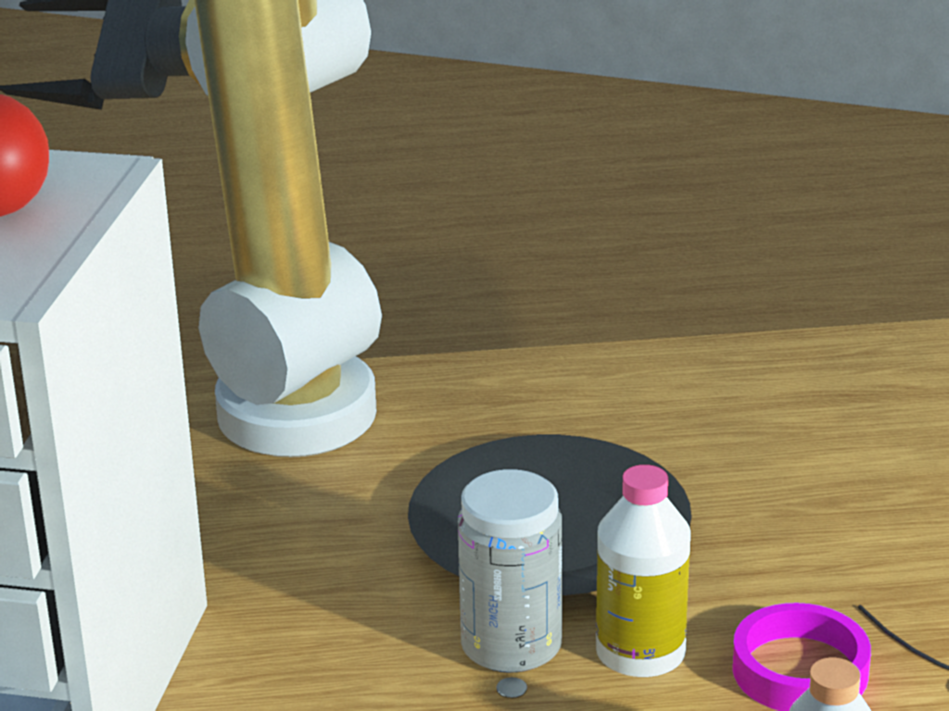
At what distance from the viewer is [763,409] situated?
176.7cm

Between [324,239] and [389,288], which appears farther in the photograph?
[389,288]

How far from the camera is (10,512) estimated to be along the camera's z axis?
1.238m

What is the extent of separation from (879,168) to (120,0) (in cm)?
278.1

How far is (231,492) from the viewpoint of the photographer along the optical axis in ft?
5.490

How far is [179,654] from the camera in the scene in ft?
4.887

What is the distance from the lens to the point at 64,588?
1.274m

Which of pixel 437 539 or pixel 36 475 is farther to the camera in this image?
pixel 437 539

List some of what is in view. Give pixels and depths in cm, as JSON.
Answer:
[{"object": "bottle", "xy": [642, 579], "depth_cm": 142.4}, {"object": "coin", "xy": [512, 688], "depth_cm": 145.5}]

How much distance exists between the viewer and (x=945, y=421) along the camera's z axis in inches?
68.73

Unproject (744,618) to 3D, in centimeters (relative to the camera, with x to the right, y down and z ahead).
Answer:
(19.0, 18.5, 148.2)

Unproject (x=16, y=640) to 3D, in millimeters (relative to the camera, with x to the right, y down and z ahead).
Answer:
(-280, 174, 1287)

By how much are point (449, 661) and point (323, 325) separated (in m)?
0.328

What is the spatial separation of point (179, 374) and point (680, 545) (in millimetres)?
360

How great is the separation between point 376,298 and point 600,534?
0.372m

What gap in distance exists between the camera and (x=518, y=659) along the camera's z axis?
1460mm

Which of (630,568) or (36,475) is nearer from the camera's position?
(36,475)

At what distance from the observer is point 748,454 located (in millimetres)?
1709
